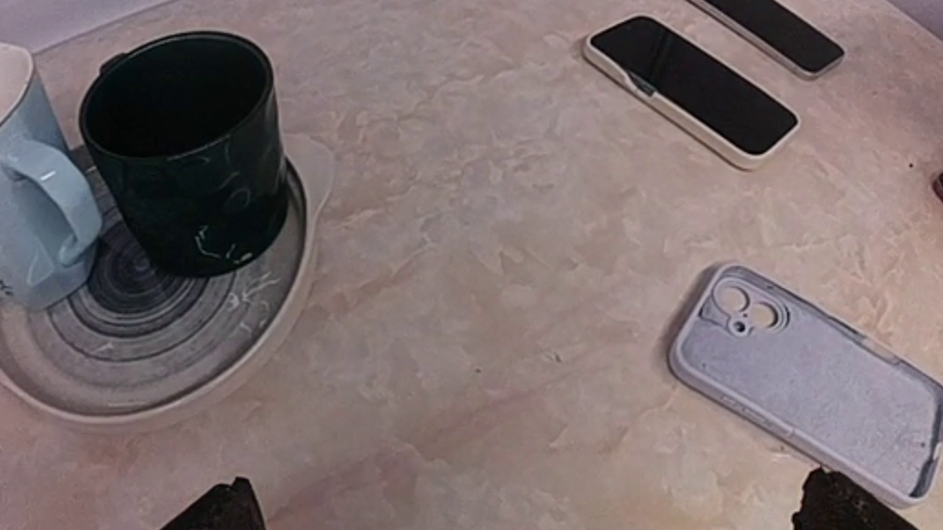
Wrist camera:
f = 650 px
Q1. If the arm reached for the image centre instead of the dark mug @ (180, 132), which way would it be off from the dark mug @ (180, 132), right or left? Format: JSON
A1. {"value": "right"}

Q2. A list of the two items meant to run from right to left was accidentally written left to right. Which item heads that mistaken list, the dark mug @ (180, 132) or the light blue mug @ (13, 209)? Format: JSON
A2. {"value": "the light blue mug"}

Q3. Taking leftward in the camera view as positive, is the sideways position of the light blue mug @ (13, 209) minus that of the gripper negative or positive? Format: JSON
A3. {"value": "positive"}

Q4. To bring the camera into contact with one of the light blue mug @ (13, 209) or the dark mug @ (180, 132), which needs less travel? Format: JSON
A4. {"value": "the light blue mug"}

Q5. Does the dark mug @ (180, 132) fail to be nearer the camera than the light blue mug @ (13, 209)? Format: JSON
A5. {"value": "yes"}

